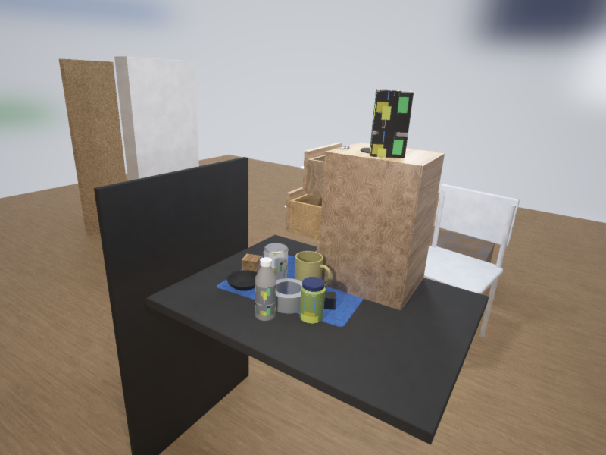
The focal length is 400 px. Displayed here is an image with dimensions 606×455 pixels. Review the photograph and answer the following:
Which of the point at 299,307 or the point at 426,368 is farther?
the point at 299,307

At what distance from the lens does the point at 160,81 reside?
7.337 ft

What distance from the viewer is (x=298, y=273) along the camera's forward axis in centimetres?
118.4

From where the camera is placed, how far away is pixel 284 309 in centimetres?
109.1

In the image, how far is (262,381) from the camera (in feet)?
6.437

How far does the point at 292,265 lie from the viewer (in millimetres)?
1377

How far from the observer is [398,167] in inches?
40.25

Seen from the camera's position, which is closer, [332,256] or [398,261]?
[398,261]

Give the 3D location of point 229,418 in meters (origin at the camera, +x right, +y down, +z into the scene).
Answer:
(-0.317, 0.827, 1.742)

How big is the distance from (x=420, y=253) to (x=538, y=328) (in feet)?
5.923

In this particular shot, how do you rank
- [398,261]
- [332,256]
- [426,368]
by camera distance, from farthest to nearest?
[332,256], [398,261], [426,368]

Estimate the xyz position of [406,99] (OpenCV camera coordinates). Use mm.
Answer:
(263, -324, 1020)

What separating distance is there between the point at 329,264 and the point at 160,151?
1548 mm

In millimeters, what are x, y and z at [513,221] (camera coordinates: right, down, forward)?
(1113, -30, 2126)

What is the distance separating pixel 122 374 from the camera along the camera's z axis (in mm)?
1330

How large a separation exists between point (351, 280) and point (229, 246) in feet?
2.075

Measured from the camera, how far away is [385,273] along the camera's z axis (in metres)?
1.126

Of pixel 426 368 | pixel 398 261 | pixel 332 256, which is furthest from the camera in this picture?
pixel 332 256

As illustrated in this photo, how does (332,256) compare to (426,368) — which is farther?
(332,256)

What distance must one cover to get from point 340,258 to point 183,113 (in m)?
1.675

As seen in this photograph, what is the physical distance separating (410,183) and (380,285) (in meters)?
0.308

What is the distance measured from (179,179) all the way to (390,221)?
0.711m

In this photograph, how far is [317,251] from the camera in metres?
1.236
